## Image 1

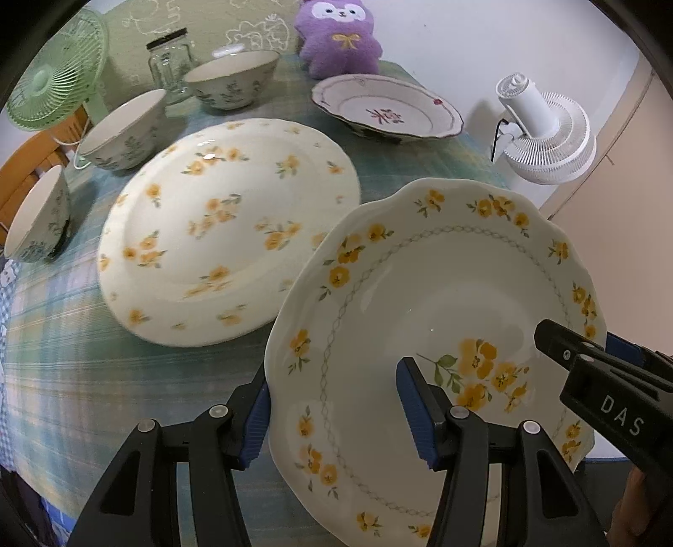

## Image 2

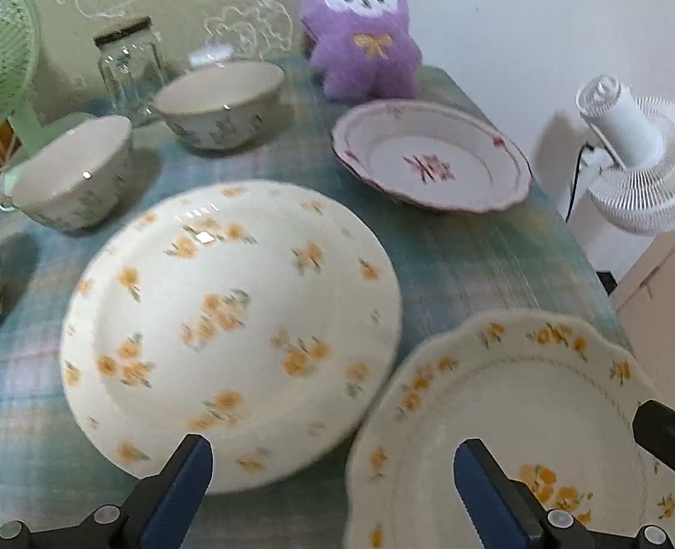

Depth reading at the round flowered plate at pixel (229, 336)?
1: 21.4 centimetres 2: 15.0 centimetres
1
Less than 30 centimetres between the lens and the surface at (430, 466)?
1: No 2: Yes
2
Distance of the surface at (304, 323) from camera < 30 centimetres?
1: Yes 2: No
1
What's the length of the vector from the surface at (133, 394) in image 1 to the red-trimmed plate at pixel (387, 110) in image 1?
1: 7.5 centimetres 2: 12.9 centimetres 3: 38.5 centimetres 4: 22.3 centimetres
3
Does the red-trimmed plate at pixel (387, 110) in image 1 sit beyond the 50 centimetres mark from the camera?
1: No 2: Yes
1
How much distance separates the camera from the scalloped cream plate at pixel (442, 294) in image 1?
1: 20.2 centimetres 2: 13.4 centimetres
2
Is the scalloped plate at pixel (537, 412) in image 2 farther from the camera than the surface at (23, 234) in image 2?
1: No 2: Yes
1
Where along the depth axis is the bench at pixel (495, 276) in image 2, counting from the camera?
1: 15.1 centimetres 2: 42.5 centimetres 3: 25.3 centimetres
3
